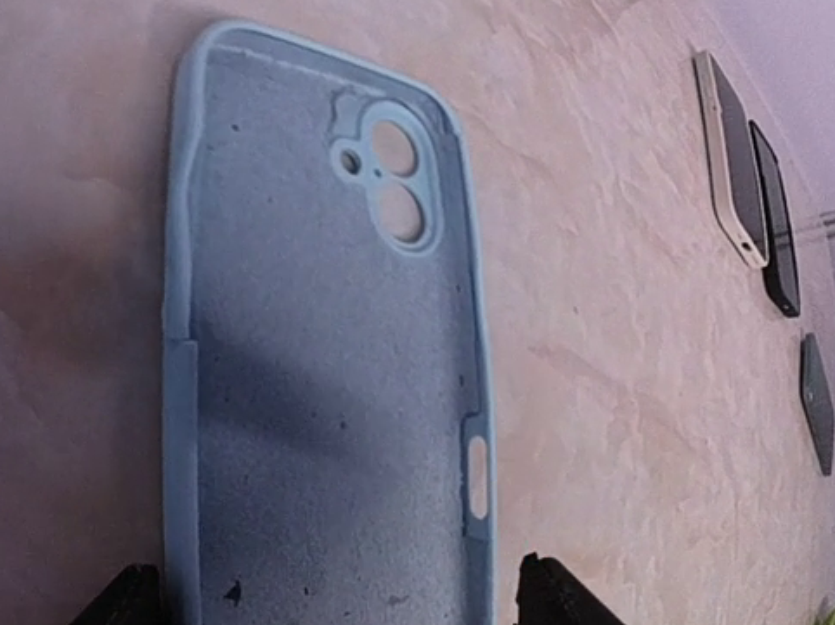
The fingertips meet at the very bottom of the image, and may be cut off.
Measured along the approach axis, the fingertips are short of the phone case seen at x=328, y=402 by 0.040 m.
